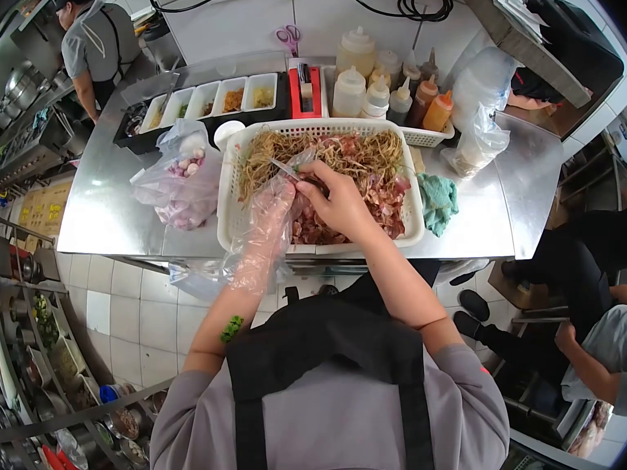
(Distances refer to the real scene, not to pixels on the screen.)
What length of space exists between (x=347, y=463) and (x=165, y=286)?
1413mm

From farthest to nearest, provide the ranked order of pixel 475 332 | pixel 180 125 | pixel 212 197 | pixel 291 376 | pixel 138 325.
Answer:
pixel 138 325 → pixel 475 332 → pixel 212 197 → pixel 180 125 → pixel 291 376

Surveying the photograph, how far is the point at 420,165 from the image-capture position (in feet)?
1.76

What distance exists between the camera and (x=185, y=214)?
47.5 centimetres

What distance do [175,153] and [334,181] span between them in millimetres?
368

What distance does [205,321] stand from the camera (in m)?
0.34

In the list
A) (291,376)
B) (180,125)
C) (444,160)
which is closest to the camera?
(291,376)

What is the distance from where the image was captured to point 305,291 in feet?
4.03

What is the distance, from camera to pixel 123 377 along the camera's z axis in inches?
43.46

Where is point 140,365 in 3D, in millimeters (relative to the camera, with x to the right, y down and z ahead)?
(-1061, 806, 1119)

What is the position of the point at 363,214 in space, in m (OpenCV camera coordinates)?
(0.066, -0.027, 0.326)

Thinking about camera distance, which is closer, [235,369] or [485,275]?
[235,369]

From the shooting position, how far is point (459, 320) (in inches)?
44.25

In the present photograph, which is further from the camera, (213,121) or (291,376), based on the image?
(213,121)

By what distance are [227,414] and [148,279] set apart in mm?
1402

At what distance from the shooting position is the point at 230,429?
0.545ft

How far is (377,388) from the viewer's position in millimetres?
210

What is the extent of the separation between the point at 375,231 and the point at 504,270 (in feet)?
4.52

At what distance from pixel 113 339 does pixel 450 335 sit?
1824 millimetres

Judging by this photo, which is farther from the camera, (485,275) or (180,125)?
(485,275)

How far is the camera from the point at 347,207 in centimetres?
31.6

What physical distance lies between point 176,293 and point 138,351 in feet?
1.63

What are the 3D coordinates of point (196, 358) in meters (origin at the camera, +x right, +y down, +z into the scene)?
(-0.178, 0.189, 0.319)
